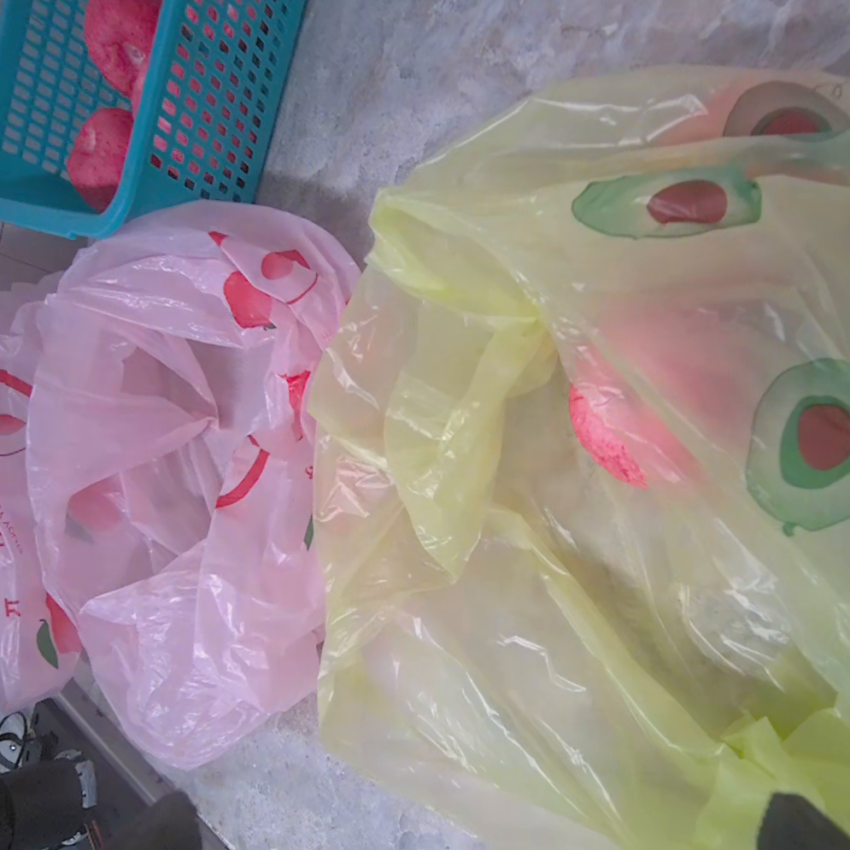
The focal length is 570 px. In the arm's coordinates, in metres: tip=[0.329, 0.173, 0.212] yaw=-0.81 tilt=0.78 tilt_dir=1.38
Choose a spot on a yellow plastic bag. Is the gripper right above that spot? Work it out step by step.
Yellow plastic bag: pixel (792, 497)
Where the gripper would land: (692, 667)
Offset right in the picture: about 0.046 m
Offset up in the picture: about 0.056 m
Picture right, in the arm's axes = (cos(yaw), sin(yaw)) = (cos(-0.81), sin(-0.81)) = (0.689, -0.724)
Picture up, in the arm's axes = (-sin(yaw), cos(yaw)) = (0.724, 0.689)
Move = offset right * picture right + offset up * picture up = 0.046 * (0.689, -0.724) + 0.056 * (0.724, 0.689) = (0.072, 0.005) m
Target = tip + move = (0.329, 0.173) + (0.072, 0.005) = (0.401, 0.178) m
Length of the move = sqrt(0.072^2 + 0.005^2) = 0.072 m
Lined up (within 0.02 m)? 0.072 >= 0.02, so no
